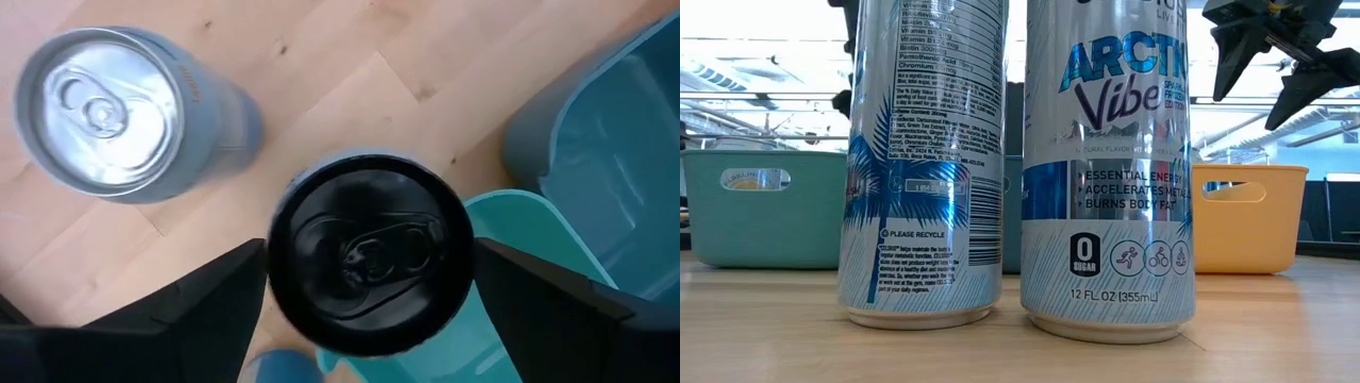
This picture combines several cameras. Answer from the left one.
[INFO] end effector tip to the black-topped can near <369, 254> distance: 19 millimeters
